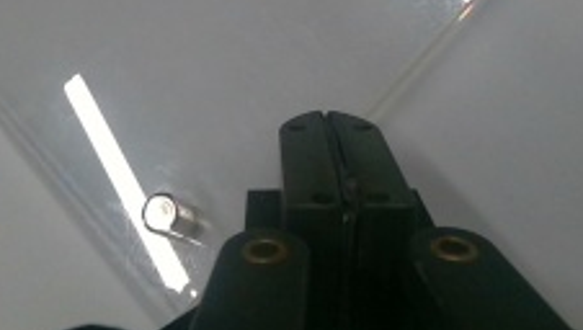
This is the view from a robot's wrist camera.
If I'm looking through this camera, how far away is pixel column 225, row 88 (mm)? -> ~125 millimetres
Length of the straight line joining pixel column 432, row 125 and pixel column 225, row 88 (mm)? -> ~45 millimetres
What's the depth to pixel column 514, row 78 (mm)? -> ~112 millimetres
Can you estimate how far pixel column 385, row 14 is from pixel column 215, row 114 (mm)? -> ~43 millimetres
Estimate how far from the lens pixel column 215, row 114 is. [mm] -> ~123 millimetres
